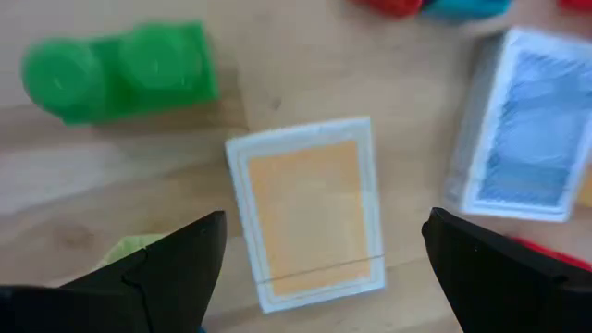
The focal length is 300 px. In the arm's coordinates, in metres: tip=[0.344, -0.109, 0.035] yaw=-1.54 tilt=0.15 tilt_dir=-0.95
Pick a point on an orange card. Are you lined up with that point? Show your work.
Orange card: at (310, 208)
Where the gripper would land: (311, 192)
Gap right in the image ≈ -0.001 m
Gap up in the image ≈ -0.008 m
Image right, in the arm's axes = (cos(yaw), sin(yaw)) = (cos(-1.54), sin(-1.54)) = (0.031, -1.000)
Image up, in the arm's axes = (-sin(yaw), cos(yaw)) = (1.000, 0.031)
Move = gap right × image right + gap up × image up = -0.001 × (0.031, -1.000) + (-0.008) × (1.000, 0.031) = (-0.008, 0.001) m
Goal = tip + move = (0.344, -0.109) + (-0.008, 0.001) = (0.336, -0.108) m
Length of the move = √((-0.008)² + 0.001²) = 0.008 m
Lined up (within 0.02 m)? 0.008 < 0.02, so yes
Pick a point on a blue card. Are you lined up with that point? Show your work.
Blue card: at (527, 139)
Where the gripper would land: (311, 192)
Gap right in the image ≈ 0.110 m
Gap up in the image ≈ 0.022 m
Image right, in the arm's axes = (cos(yaw), sin(yaw)) = (cos(-1.54), sin(-1.54)) = (0.031, -1.000)
Image up, in the arm's axes = (-sin(yaw), cos(yaw)) = (1.000, 0.031)
Move = gap right × image right + gap up × image up = 0.110 × (0.031, -1.000) + 0.022 × (1.000, 0.031) = (0.025, -0.109) m
Goal = tip + move = (0.344, -0.109) + (0.025, -0.109) = (0.369, -0.218) m
Length of the move = √(0.025² + (-0.109)²) = 0.112 m
Lined up (within 0.02 m)? 0.112 ≥ 0.02, so no
